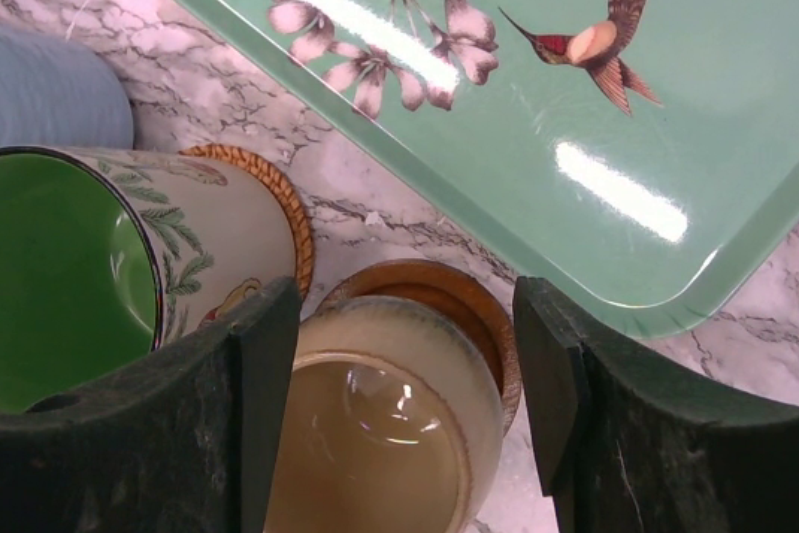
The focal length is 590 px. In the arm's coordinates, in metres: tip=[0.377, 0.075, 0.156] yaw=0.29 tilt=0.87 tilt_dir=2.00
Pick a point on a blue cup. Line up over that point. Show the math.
Blue cup: at (27, 88)
Where the gripper would land: (460, 246)
Gap right in the picture: about -0.171 m
Gap up in the picture: about 0.070 m
Picture right, in the arm's axes = (cos(yaw), sin(yaw)) = (cos(0.29), sin(0.29)) = (0.958, 0.286)
Picture up, in the arm's axes = (-sin(yaw), cos(yaw)) = (-0.286, 0.958)
Move = gap right * picture right + gap up * picture up = -0.171 * (0.958, 0.286) + 0.070 * (-0.286, 0.958) = (-0.184, 0.018) m
New position = tip + move = (0.377, 0.075) + (-0.184, 0.018) = (0.193, 0.093) m
Distance to move = sqrt((-0.184)^2 + 0.018^2) = 0.185 m
Already lined up (within 0.02 m)? 0.185 >= 0.02, so no
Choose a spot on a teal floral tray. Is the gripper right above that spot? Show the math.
Teal floral tray: at (625, 70)
Where the gripper would land: (460, 246)
Gap right in the picture: about 0.077 m
Gap up in the picture: about 0.081 m
Picture right, in the arm's axes = (cos(yaw), sin(yaw)) = (cos(0.29), sin(0.29)) = (0.958, 0.286)
Picture up, in the arm's axes = (-sin(yaw), cos(yaw)) = (-0.286, 0.958)
Move = gap right * picture right + gap up * picture up = 0.077 * (0.958, 0.286) + 0.081 * (-0.286, 0.958) = (0.051, 0.100) m
New position = tip + move = (0.377, 0.075) + (0.051, 0.100) = (0.428, 0.175) m
Distance to move = sqrt(0.051^2 + 0.100^2) = 0.112 m
Lined up (within 0.02 m)? 0.112 >= 0.02, so no
